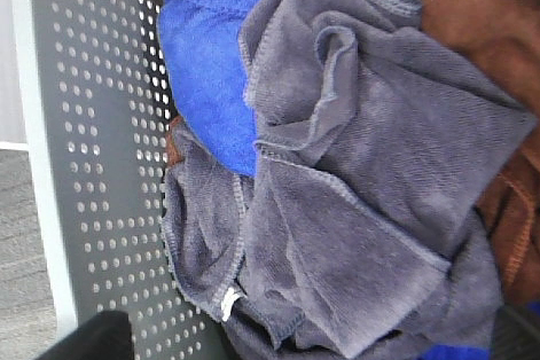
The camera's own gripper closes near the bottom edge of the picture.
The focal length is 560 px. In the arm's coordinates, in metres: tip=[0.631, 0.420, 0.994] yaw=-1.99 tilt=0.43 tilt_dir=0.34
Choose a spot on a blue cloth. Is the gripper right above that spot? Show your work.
Blue cloth: at (205, 8)
Going straight down, the gripper lands at: (398, 254)
Offset right in the image ≈ -0.124 m
Offset up in the image ≈ 0.132 m
Image right, in the arm's axes = (cos(yaw), sin(yaw)) = (cos(-1.99), sin(-1.99)) = (-0.407, -0.913)
Image up, in the arm's axes = (-sin(yaw), cos(yaw)) = (0.913, -0.407)
Move = offset right × image right + offset up × image up = -0.124 × (-0.407, -0.913) + 0.132 × (0.913, -0.407) = (0.171, 0.059) m
Goal = tip + move = (0.631, 0.420) + (0.171, 0.059) = (0.802, 0.479) m
Length of the move = √(0.171² + 0.059²) = 0.181 m
Lined up (within 0.02 m)? 0.181 ≥ 0.02, so no
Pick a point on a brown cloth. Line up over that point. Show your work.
Brown cloth: at (511, 20)
Going straight down, the gripper lands at: (398, 254)
Offset right in the image ≈ 0.047 m
Offset up in the image ≈ 0.112 m
Image right, in the arm's axes = (cos(yaw), sin(yaw)) = (cos(-1.99), sin(-1.99)) = (-0.407, -0.913)
Image up, in the arm's axes = (-sin(yaw), cos(yaw)) = (0.913, -0.407)
Move = offset right × image right + offset up × image up = 0.047 × (-0.407, -0.913) + 0.112 × (0.913, -0.407) = (0.083, -0.088) m
Goal = tip + move = (0.631, 0.420) + (0.083, -0.088) = (0.714, 0.332) m
Length of the move = √(0.083² + (-0.088)²) = 0.121 m
Lined up already (within 0.02 m)? 0.121 ≥ 0.02, so no
